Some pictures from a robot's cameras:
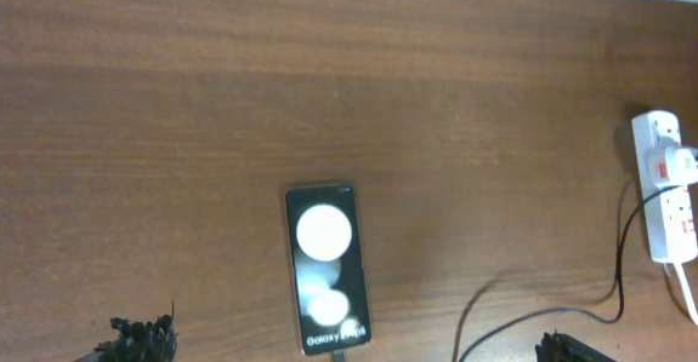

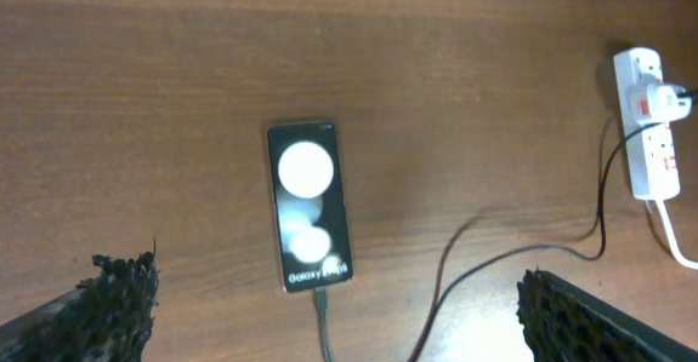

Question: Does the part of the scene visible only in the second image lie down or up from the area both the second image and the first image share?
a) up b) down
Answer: b)

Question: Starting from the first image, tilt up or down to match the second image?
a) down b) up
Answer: a)

